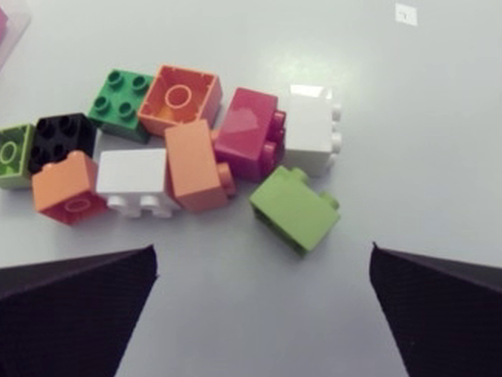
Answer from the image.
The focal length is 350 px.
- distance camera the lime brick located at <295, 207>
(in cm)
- roughly 13.3 cm
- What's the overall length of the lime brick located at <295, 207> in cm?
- roughly 3.2 cm
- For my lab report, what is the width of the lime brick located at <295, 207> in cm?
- roughly 2.2 cm
